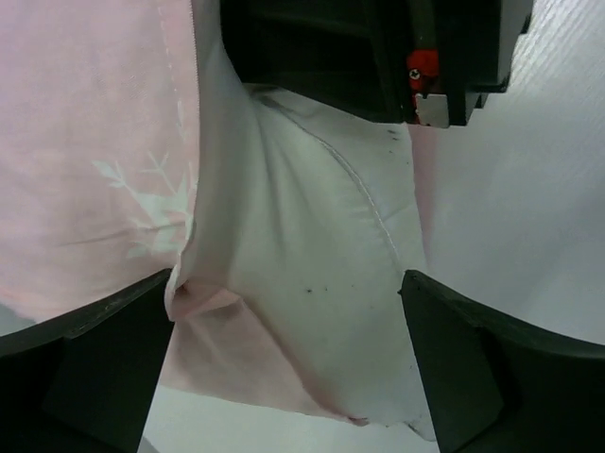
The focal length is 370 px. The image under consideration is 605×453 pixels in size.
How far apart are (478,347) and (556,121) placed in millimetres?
223

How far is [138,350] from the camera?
0.365ft

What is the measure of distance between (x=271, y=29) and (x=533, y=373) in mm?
103

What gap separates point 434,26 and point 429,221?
9.39 inches

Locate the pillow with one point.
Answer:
(312, 274)

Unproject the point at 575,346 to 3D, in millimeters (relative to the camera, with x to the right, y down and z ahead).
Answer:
(50, 22, 68)

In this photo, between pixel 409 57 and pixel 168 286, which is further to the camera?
pixel 168 286

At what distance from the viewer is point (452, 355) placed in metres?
0.101

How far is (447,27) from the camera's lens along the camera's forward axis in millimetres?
64

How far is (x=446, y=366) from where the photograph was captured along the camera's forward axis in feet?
0.342

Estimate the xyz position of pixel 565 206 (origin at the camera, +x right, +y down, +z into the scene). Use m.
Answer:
(0.177, -0.017, 0.248)

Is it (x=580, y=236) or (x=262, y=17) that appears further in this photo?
(x=580, y=236)

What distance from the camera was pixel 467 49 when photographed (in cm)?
6.6

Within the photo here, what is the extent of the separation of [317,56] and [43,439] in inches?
4.34

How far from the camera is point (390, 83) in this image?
82 millimetres

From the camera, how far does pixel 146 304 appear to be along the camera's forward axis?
0.117 m

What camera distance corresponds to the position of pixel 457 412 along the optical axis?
0.321 feet

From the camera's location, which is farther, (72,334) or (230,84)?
(230,84)
